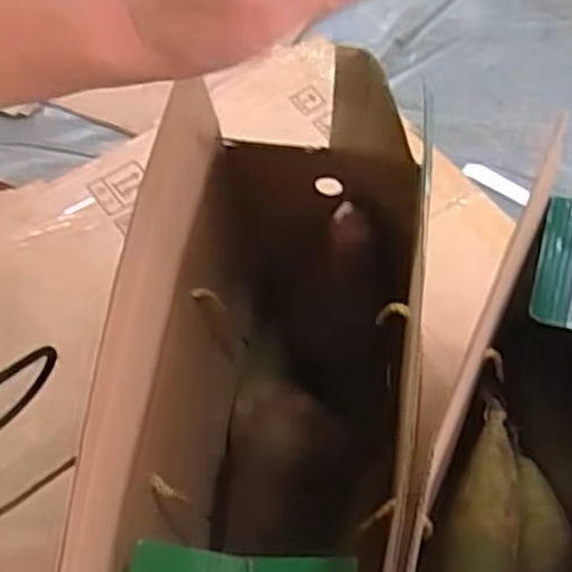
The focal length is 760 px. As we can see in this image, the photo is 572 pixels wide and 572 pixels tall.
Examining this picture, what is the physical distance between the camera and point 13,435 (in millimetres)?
737

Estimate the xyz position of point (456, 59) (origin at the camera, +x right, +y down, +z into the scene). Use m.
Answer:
(0.217, -0.282, 0.960)

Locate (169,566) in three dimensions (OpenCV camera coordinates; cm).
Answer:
(-6.2, 15.2, 40.7)

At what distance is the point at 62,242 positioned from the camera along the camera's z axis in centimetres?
86.0

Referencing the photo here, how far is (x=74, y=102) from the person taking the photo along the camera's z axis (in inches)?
38.89

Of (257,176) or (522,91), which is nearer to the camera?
(257,176)

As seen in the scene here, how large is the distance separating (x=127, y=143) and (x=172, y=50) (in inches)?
22.75

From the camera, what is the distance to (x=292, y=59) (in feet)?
3.18

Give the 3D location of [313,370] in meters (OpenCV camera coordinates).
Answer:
(0.024, 0.071, 0.625)

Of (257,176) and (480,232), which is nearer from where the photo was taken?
(257,176)

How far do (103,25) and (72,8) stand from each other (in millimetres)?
14

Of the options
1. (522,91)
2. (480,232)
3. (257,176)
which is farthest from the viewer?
(522,91)

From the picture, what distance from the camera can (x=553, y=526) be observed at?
52.7 centimetres

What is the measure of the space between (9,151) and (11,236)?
0.13 m

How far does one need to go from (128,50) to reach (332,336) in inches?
12.29

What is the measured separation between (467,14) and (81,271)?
1.917 ft

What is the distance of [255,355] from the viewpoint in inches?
25.08

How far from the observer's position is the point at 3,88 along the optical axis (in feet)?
1.22

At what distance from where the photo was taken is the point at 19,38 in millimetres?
355

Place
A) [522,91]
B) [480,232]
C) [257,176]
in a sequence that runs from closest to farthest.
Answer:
[257,176] < [480,232] < [522,91]

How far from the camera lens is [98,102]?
0.97 m

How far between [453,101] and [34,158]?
49.9 cm
